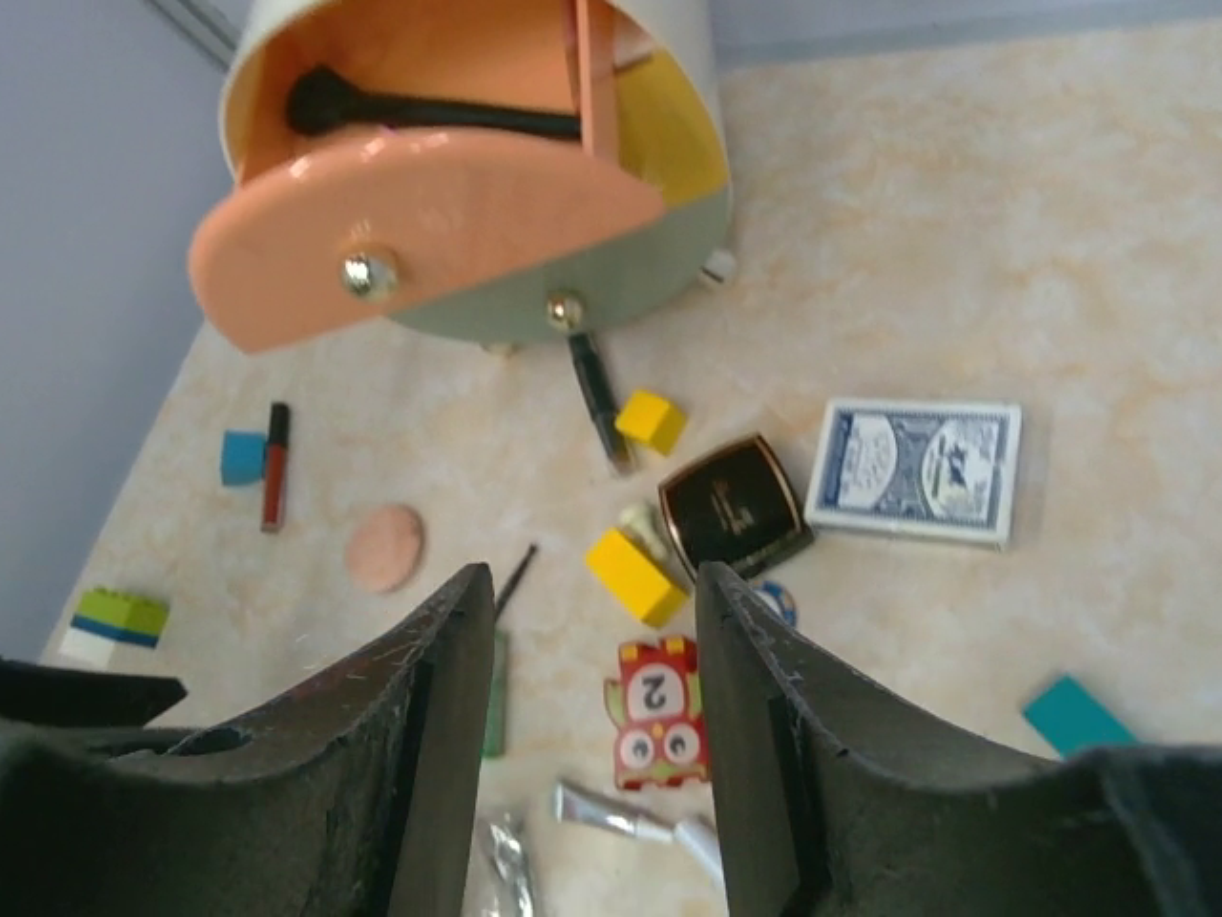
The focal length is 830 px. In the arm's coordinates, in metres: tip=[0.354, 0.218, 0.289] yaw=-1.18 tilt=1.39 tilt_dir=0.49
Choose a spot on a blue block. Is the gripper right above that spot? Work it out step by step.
Blue block: at (1070, 717)
Where the gripper would land: (876, 774)
Gap right in the picture ≈ 0.080 m
Gap up in the picture ≈ 0.015 m
Picture right, in the arm's axes = (cos(yaw), sin(yaw)) = (cos(-1.18), sin(-1.18)) = (0.381, -0.925)
Picture up, in the arm's axes = (-sin(yaw), cos(yaw)) = (0.925, 0.381)
Move = gap right × picture right + gap up × picture up = 0.080 × (0.381, -0.925) + 0.015 × (0.925, 0.381) = (0.044, -0.068) m
Target = tip + move = (0.354, 0.218) + (0.044, -0.068) = (0.398, 0.150) m
Distance to move = √(0.044² + (-0.068)²) = 0.081 m
Lined up (within 0.02 m)? 0.081 ≥ 0.02, so no
